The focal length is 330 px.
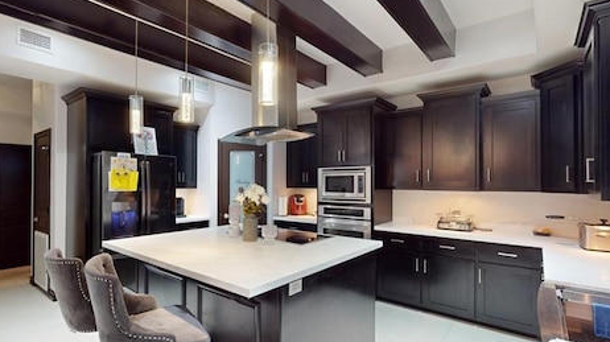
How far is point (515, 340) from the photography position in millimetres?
3173

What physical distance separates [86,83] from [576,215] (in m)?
5.48

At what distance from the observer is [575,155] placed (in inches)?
125

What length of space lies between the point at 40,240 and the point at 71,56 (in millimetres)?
2539

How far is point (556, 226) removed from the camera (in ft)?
11.9

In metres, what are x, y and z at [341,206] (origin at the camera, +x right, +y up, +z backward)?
(0.45, -0.47, -4.34)

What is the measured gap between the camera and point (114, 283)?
1484 mm

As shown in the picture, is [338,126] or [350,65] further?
[338,126]

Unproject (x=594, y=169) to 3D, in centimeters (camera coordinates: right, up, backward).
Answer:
(187, 0, -231)

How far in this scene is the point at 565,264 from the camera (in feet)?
7.90

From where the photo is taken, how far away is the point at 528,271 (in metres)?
3.17

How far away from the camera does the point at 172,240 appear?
278cm

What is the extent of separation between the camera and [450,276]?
3568mm

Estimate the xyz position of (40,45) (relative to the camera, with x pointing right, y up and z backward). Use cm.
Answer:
(-261, 123, -310)

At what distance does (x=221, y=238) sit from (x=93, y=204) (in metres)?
1.90

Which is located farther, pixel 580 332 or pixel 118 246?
pixel 118 246

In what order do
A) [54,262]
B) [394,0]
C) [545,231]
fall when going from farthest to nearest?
[545,231], [394,0], [54,262]

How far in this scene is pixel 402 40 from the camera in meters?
3.75

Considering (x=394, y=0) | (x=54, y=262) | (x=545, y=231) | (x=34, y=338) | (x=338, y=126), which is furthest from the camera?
(x=338, y=126)

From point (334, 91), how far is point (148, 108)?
98.2 inches

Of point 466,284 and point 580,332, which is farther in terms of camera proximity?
point 466,284

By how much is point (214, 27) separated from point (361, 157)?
2296 mm

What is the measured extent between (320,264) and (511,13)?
296cm
